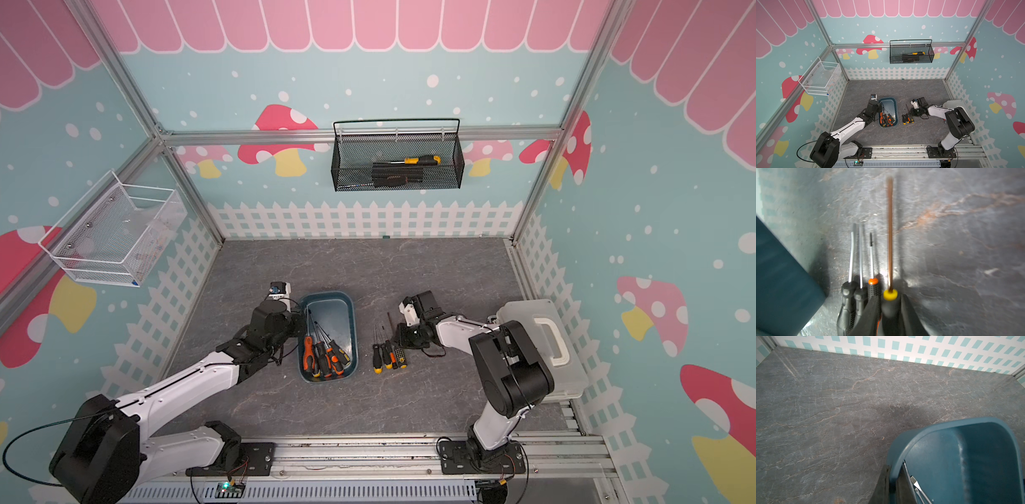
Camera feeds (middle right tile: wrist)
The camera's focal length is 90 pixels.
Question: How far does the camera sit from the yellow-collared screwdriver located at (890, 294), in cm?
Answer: About 8.4 centimetres

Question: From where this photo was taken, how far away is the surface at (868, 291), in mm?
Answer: About 106 millimetres

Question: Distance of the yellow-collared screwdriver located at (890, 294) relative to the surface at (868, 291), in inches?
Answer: About 1.3 inches

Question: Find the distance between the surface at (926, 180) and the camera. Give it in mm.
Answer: About 76 millimetres

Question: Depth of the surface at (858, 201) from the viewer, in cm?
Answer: About 11.7 centimetres

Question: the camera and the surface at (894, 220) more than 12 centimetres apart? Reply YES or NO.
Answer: NO

